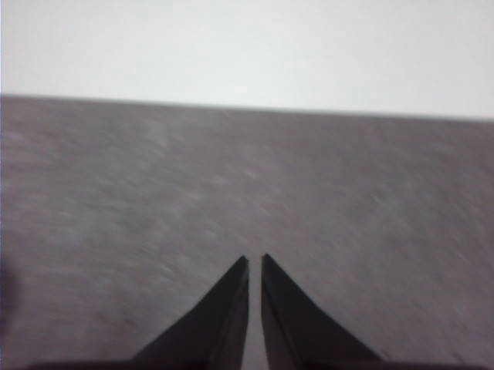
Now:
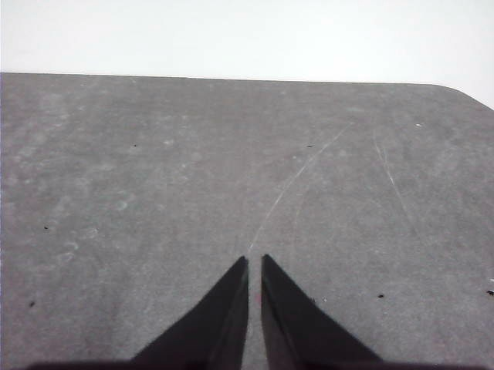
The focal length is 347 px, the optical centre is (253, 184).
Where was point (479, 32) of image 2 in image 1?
out of view
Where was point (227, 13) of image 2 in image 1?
[315, 51]
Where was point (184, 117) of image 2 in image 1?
[267, 149]
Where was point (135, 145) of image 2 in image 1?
[222, 175]
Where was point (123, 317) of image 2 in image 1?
hidden
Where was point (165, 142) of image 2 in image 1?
[248, 173]
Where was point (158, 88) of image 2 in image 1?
[246, 120]
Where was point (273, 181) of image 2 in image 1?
[348, 220]
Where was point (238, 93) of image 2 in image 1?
[320, 127]
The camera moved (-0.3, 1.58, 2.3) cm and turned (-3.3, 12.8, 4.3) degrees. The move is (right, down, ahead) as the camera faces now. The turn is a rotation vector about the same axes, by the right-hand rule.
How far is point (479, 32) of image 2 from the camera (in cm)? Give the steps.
In image 1: out of view, so can't triangulate
Depth ≈ 66.5 cm
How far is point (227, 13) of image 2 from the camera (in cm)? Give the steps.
In image 1: (315, 51)
Lens distortion: small
With the camera's turn undone = (315, 51) rotated by (3.3, -12.8, -4.3) degrees = (226, 28)
Parallax in y = 28 - 13 = 15 px
Pixels from centre = 28 - 184 = -156 px
Depth = (focal length * move down - pixels from centre * move ahead) / parallax = (347 * 1.58 - (-156) * 2.3) / 15 = (548.26 - (-358.8)) / 15 = 907.06 / 15 = 60.5 cm
